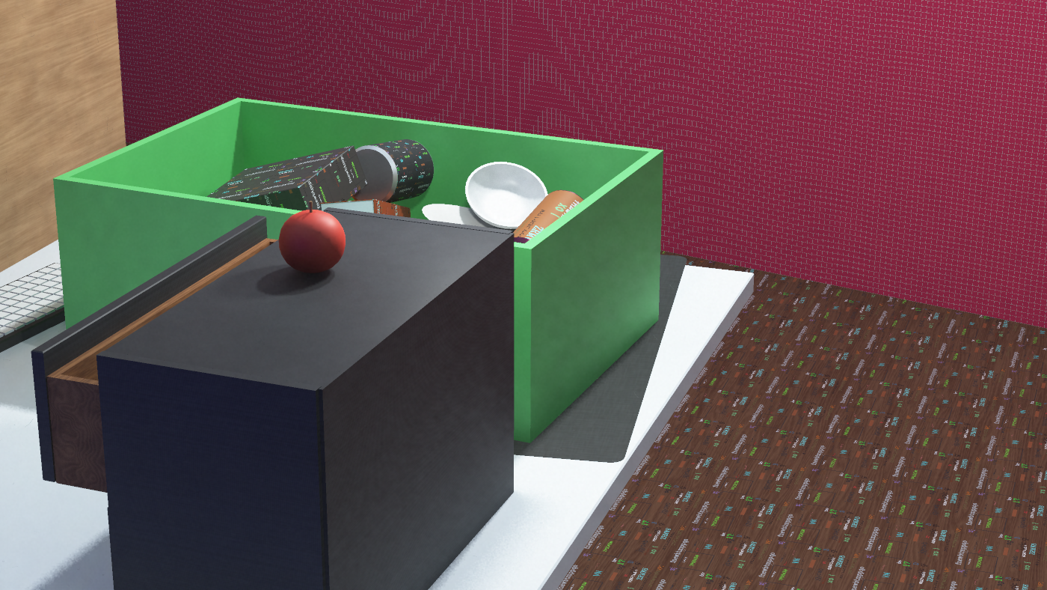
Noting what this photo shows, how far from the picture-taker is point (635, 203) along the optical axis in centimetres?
227.4

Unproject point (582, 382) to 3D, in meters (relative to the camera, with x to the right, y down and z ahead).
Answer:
(0.068, 0.099, 2.198)

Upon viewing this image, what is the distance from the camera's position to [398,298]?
170.0 centimetres

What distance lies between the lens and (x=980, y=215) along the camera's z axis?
4.655 metres

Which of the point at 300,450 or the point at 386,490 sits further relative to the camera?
the point at 386,490

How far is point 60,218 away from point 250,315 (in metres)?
0.662

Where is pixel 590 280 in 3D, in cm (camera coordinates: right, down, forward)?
(7.5, -1.6, 217.3)

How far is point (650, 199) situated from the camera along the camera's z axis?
2322 millimetres

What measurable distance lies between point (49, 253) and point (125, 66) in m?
3.505

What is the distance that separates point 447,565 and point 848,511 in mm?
2054

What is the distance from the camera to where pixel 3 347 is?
2311mm

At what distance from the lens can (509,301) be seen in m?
1.881

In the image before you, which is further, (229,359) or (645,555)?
(645,555)

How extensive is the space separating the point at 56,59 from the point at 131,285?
552 mm

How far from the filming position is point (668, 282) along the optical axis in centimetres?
254.4

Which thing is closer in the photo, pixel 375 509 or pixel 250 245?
pixel 375 509

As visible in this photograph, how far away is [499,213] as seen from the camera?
7.659 ft

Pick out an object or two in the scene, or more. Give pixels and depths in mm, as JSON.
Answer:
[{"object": "bowl", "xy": [504, 193], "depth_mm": 2355}]
